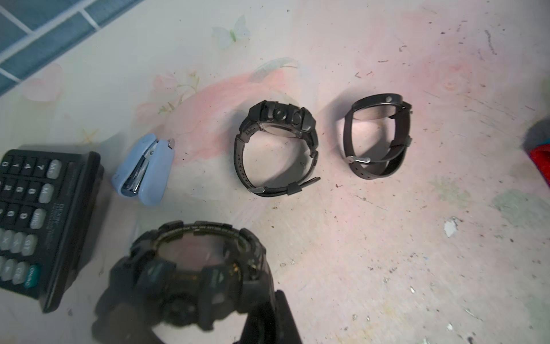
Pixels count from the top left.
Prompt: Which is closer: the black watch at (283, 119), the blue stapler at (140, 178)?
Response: the black watch

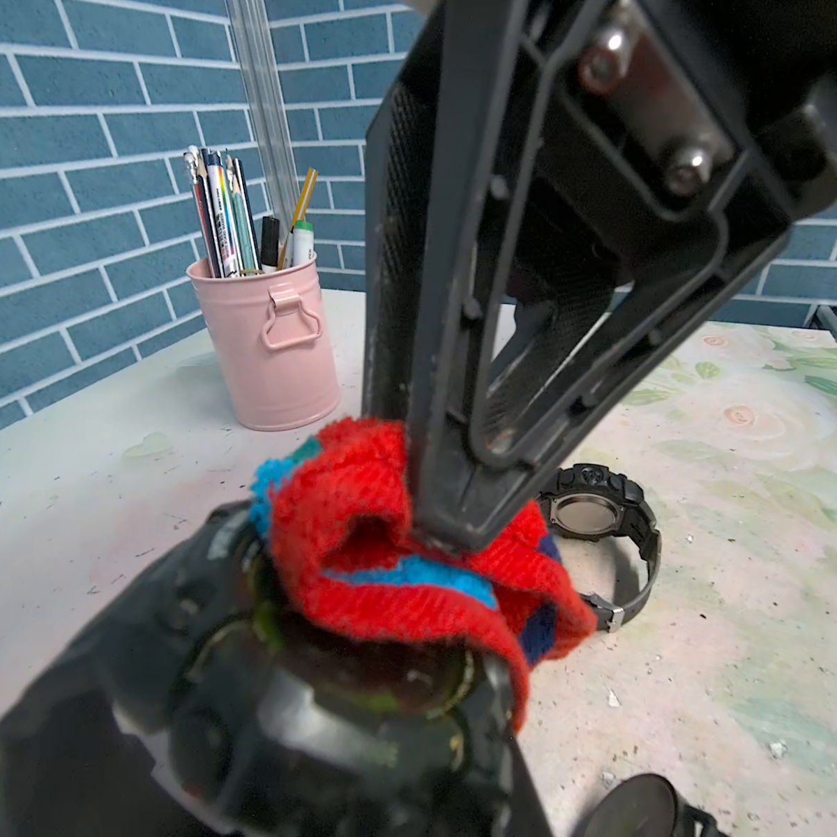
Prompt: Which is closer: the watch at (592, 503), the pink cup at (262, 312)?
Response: the watch

